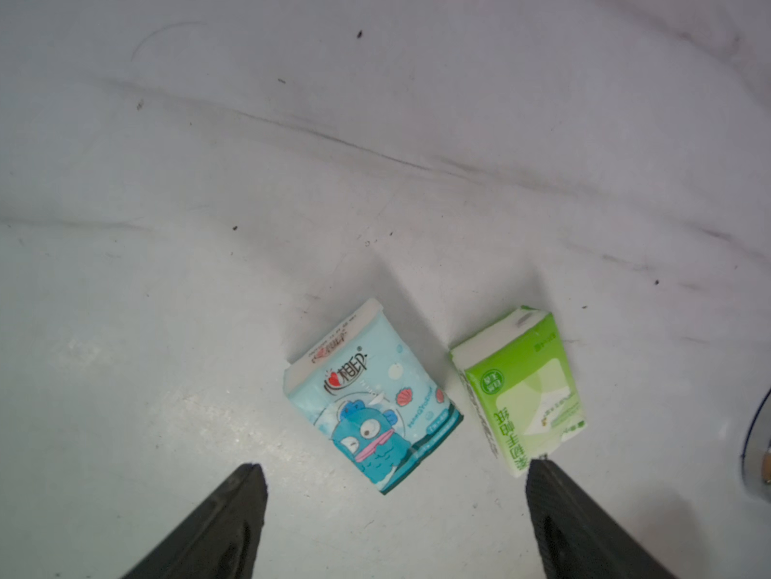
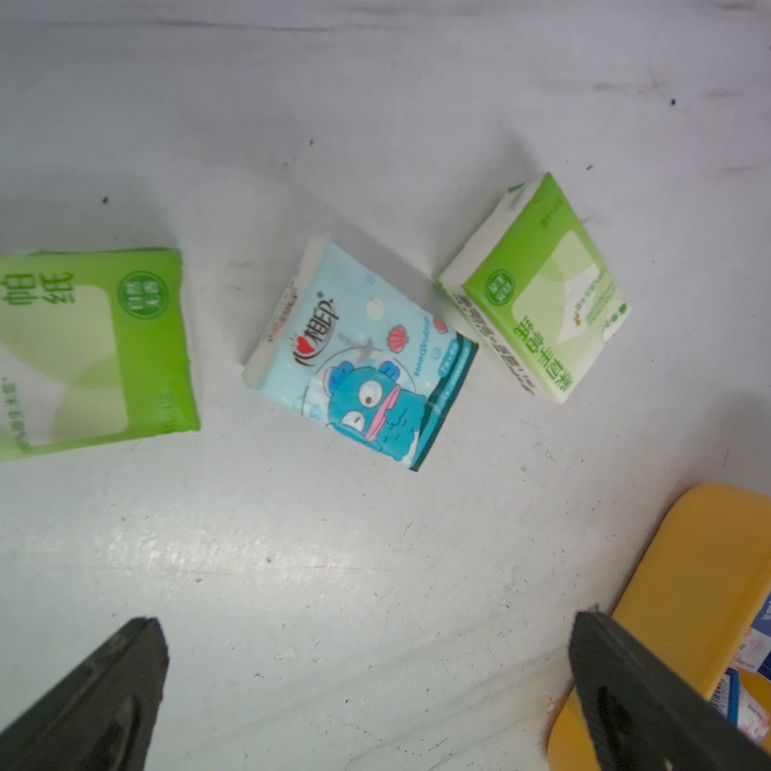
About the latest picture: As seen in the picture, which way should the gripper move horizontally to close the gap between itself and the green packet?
Left.
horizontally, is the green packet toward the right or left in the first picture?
Right.
